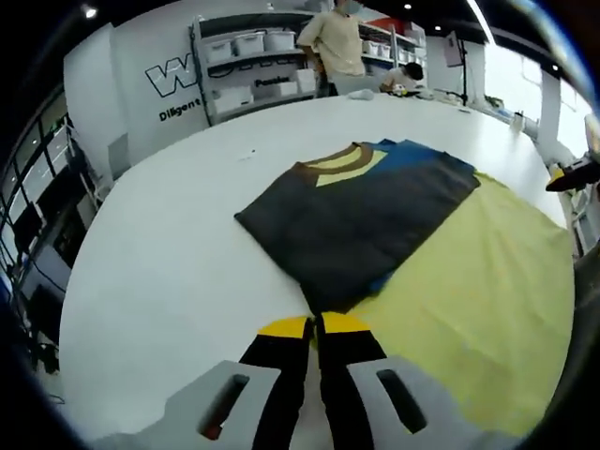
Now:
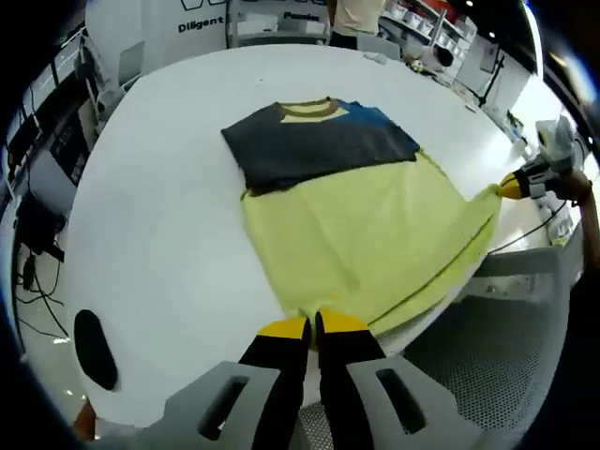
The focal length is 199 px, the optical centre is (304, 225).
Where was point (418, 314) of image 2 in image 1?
out of view
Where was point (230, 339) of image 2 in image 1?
out of view
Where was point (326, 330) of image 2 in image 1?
on the gripper
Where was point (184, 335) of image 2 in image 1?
out of view
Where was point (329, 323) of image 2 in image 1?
on the gripper
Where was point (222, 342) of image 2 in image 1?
out of view
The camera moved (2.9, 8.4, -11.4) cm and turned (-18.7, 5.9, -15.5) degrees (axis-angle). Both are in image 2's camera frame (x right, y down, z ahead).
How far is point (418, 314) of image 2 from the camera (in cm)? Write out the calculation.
Match in image 1: out of view, so can't triangulate
Estimated depth ~ 17.8 cm
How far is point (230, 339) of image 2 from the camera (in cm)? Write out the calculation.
Match in image 1: out of view, so can't triangulate
Estimated depth ~ 15.3 cm
